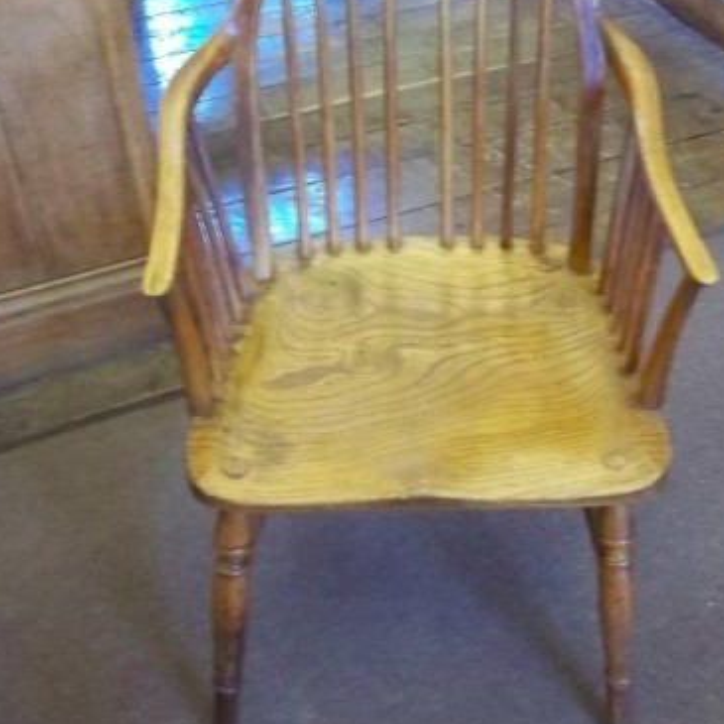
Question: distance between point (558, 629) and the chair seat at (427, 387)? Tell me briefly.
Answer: Around 0.40m, point to point.

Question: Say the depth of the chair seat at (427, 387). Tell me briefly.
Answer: Approximately 1.82m.

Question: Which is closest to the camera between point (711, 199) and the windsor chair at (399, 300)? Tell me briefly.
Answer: The windsor chair at (399, 300).

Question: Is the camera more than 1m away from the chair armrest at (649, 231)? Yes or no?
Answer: Yes

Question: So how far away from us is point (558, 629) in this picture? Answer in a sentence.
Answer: The camera is 2.04m from point (558, 629).

